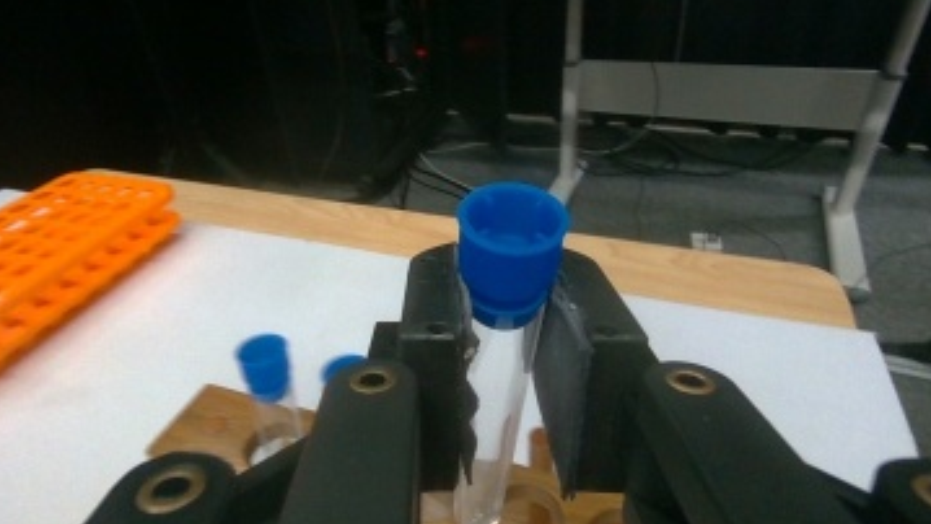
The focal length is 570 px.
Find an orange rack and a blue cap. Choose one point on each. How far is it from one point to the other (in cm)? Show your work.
Orange rack: pixel (1, 278), depth ≈ 37.6 cm
Blue cap: pixel (263, 351), depth ≈ 18.2 cm
Gap in the image plane ≈ 23.9 cm
Depth gap = 37.6 - 18.2 = 19.4 cm
Distance = √(gap in the image plane² + depth gap²) = √(23.9² + 19.4²) = 30.8 cm
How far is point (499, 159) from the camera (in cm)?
201.2
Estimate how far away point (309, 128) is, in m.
1.604
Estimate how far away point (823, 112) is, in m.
1.417
